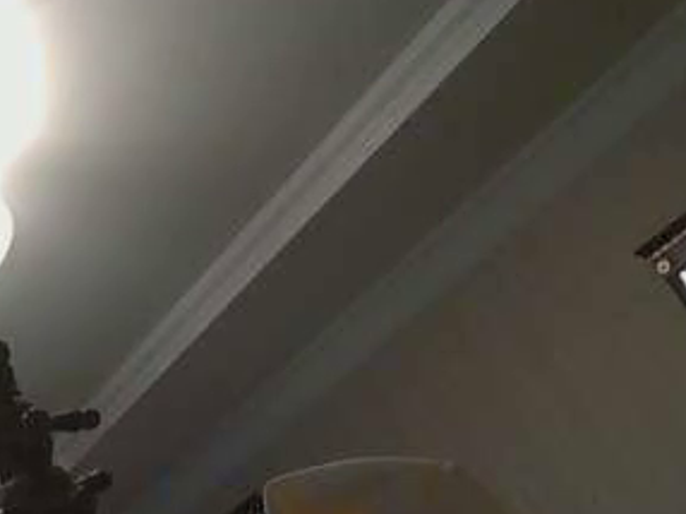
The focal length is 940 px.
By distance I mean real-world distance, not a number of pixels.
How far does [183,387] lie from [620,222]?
1931mm

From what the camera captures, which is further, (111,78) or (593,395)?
(593,395)

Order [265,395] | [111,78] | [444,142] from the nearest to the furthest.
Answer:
[111,78] → [444,142] → [265,395]

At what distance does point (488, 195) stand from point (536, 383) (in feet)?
2.625

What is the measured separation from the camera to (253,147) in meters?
3.035

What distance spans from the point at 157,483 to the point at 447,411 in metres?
1.936

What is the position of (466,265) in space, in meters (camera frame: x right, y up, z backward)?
(0.525, -0.045, -4.163)

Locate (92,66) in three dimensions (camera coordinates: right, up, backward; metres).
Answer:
(-0.619, 0.469, -2.319)

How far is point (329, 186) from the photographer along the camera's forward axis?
330.1 centimetres

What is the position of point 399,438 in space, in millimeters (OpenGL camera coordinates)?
(260, -849, -4377)

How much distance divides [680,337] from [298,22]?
6.354 feet

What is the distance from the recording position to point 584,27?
10.802 feet

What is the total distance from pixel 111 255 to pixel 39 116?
822 mm

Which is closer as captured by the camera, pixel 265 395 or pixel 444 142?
pixel 444 142

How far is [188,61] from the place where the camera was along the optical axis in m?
2.510

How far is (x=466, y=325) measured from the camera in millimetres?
4168

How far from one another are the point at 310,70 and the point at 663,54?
4.921 feet

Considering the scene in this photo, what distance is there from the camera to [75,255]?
2972mm

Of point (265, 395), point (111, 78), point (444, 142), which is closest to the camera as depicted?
point (111, 78)

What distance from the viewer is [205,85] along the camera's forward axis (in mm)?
2638

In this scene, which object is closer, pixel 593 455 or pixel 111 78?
pixel 111 78

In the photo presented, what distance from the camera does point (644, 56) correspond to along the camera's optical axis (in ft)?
12.084

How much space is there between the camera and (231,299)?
359.2 centimetres
